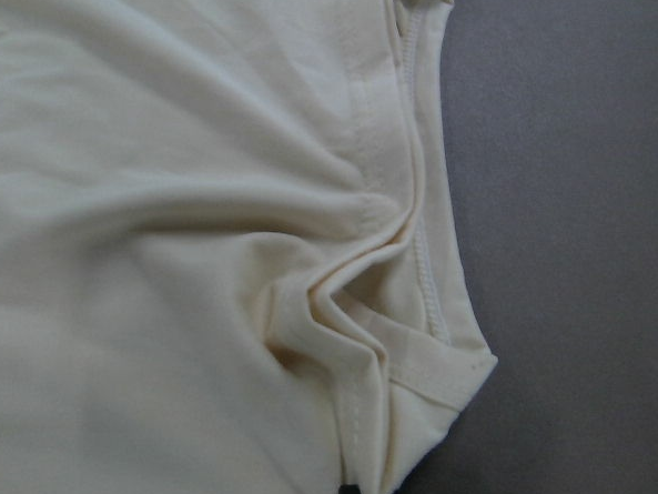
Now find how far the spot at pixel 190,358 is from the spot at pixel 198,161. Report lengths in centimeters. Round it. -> roughly 7 cm
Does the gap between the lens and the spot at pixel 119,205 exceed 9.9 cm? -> yes
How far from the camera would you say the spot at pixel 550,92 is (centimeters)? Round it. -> roughly 22 cm
